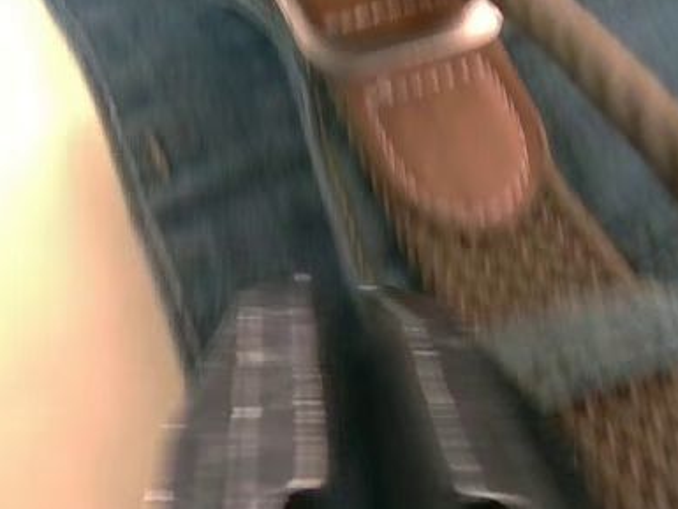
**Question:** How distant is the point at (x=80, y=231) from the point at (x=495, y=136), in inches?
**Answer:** Estimated: 2.9 inches.

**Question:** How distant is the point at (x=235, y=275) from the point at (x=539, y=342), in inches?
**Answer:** Estimated: 1.9 inches.

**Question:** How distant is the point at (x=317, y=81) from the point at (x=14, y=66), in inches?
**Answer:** Estimated: 2.7 inches.

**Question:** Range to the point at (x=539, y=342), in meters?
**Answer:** Close to 0.095 meters.

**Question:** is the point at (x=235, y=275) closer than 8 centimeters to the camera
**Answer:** no

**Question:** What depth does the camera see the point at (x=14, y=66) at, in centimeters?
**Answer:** About 13.7 centimeters from the camera.

